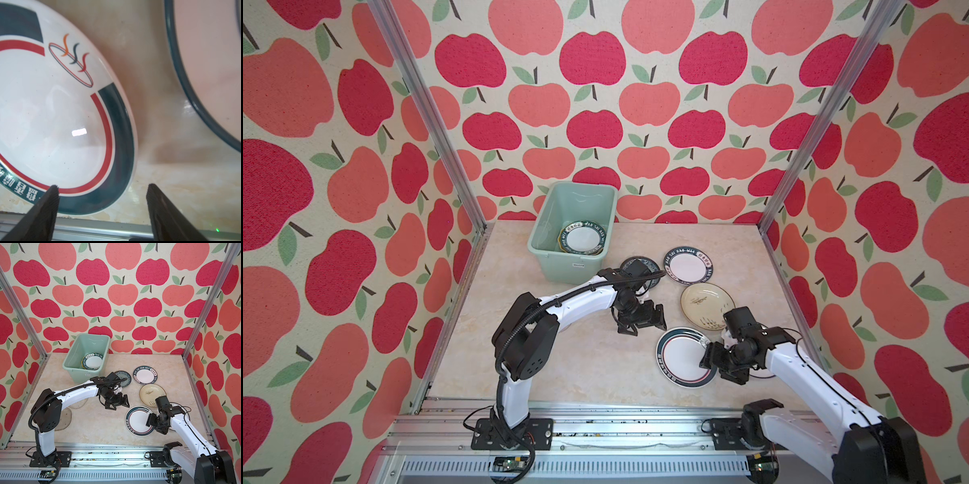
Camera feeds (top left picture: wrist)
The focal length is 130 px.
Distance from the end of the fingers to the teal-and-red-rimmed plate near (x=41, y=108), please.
Estimated at 7 cm.
